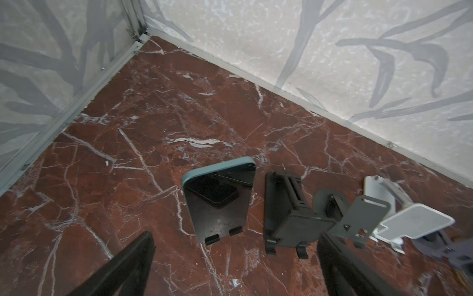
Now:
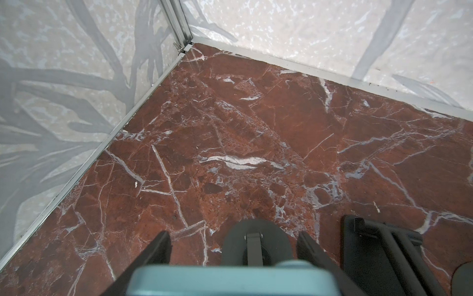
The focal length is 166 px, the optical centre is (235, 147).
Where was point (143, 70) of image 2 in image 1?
[94, 53]
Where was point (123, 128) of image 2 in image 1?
[82, 111]
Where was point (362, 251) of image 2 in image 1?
[275, 191]
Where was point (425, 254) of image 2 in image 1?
[303, 188]
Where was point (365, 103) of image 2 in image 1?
[281, 105]
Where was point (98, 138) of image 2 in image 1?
[40, 121]
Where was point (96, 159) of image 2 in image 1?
[52, 141]
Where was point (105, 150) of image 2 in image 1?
[62, 133]
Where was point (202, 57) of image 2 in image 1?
[161, 51]
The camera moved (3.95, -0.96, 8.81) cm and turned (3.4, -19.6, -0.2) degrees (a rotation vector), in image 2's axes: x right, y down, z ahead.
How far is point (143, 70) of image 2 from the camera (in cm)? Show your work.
Same point in image 1: (94, 53)
Lens distortion: small, but non-square pixels can throw off triangulation
Depth by eye ≈ 38.1 cm
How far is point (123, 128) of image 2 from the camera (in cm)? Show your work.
Same point in image 1: (82, 111)
Lens distortion: small
With the camera's turn undone = (82, 111) rotated by (-3.4, 19.6, 0.2) degrees = (165, 127)
Parallax in x = 165 - 123 = 42 px
Pixels from centre = 165 - 235 = -70 px
Depth = (focal length * move right - pixels from centre * move ahead) / parallax = (166 * 3.95 - (-70) * 8.81) / 42 = (655.7 - (-616.7)) / 42 = 1272.4 / 42 = 30.3 cm
